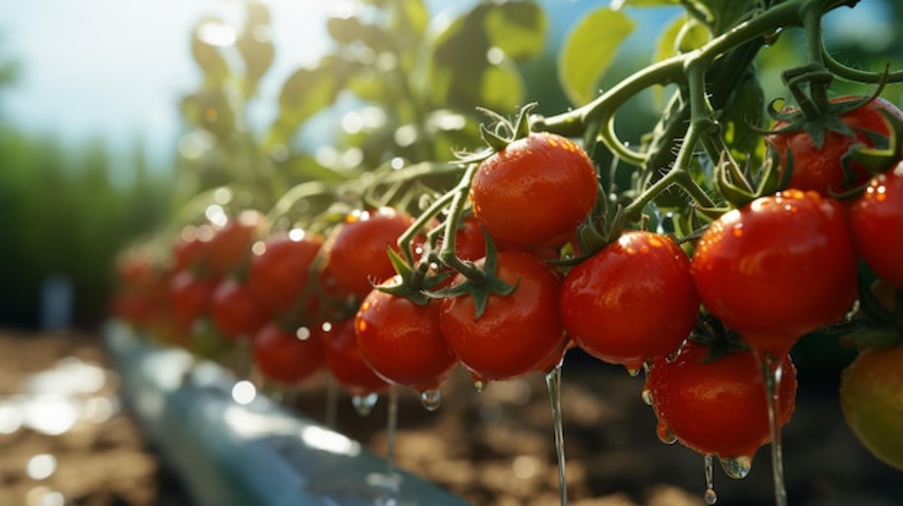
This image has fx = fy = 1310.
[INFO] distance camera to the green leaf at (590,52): 22 inches.
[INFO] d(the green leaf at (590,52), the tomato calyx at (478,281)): 9 inches.
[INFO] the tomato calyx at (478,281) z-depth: 14 inches.
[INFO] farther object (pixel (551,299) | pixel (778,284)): Pixel (551,299).
